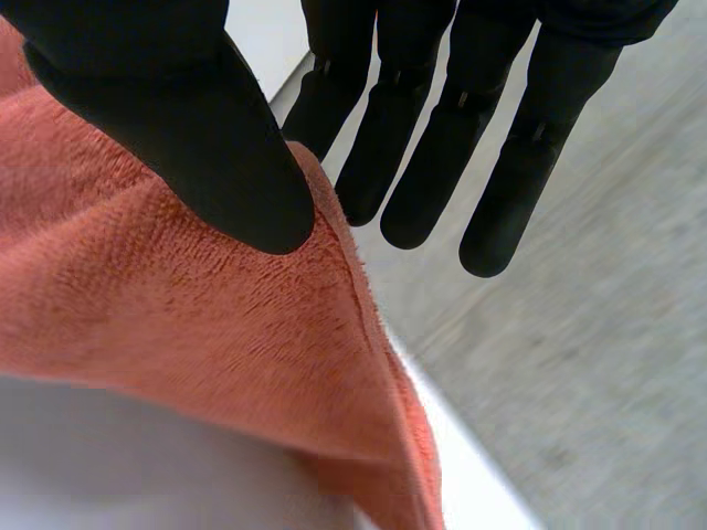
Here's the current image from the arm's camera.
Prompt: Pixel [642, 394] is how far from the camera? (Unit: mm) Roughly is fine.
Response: 486

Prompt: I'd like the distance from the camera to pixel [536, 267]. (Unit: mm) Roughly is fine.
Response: 570

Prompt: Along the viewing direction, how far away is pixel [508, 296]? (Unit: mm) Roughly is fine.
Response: 583

